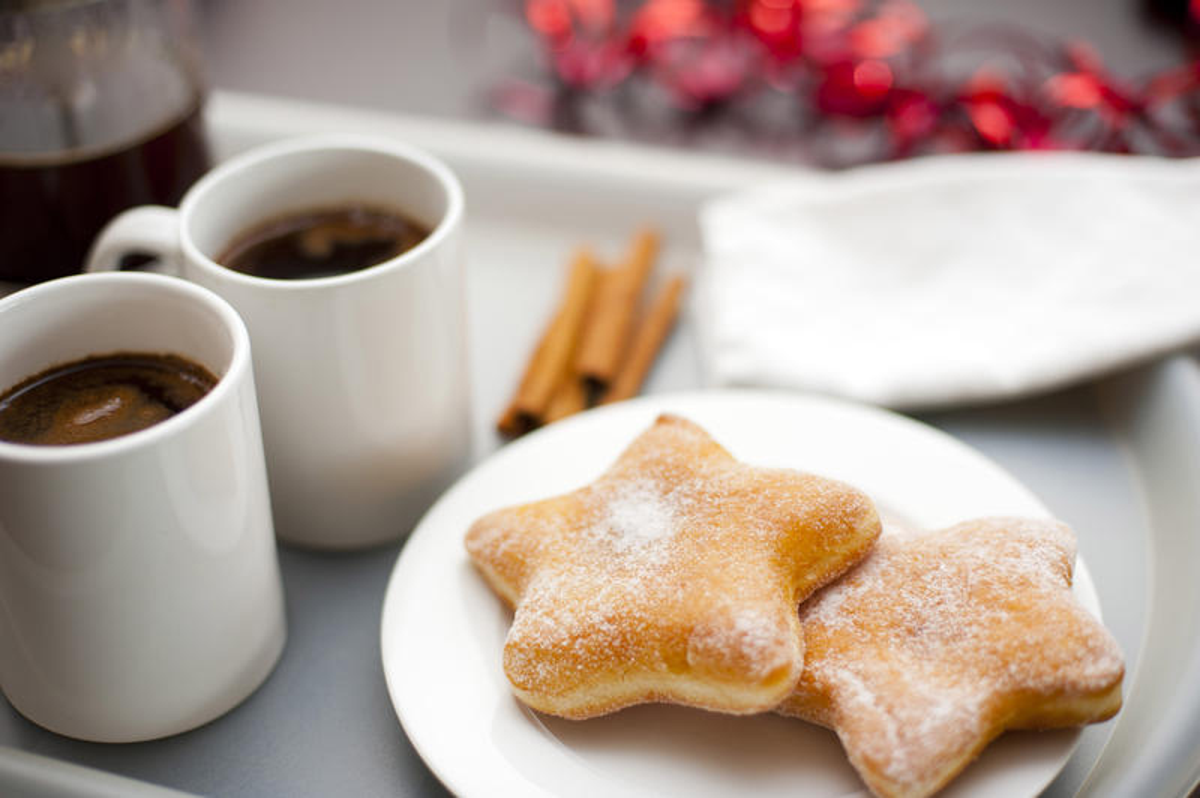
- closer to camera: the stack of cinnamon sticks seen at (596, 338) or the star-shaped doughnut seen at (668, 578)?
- The star-shaped doughnut, I think.
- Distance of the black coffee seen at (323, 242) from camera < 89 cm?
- Yes
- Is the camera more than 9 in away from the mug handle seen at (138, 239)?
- Yes
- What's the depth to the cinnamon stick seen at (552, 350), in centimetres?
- The camera is 56.0 cm from the cinnamon stick seen at (552, 350).
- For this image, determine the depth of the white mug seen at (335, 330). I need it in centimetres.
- The white mug seen at (335, 330) sits about 45.1 cm away.
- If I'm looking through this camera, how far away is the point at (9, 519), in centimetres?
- The camera is 39.8 cm from the point at (9, 519).
